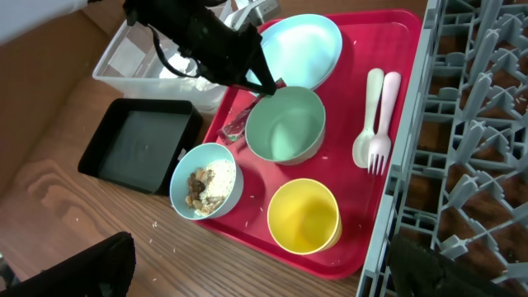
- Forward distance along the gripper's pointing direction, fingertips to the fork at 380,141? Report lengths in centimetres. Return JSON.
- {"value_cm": 23.9}
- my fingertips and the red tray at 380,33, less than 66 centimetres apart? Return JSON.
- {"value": true}
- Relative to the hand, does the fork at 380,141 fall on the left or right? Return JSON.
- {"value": "right"}
